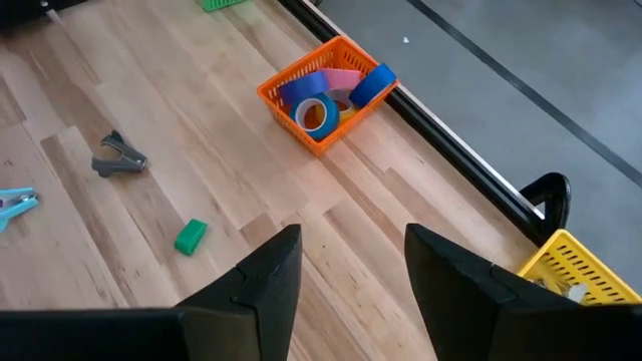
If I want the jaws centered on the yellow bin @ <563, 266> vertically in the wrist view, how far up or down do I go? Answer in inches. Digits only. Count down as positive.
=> 6.5
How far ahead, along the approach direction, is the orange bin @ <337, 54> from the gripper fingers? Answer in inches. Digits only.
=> 15.7
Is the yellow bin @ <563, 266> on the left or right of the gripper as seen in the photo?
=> right
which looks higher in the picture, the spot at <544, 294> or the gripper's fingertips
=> The gripper's fingertips
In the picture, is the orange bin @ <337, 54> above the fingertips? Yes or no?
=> Yes
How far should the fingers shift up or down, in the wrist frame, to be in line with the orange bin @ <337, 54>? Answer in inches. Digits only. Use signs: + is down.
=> -2.4
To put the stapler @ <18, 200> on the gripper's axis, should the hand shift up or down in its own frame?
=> down
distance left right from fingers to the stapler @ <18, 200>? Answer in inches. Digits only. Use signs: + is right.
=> -14.1
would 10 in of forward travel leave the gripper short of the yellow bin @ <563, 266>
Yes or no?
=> No
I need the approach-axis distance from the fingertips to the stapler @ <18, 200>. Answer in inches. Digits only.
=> 9.3
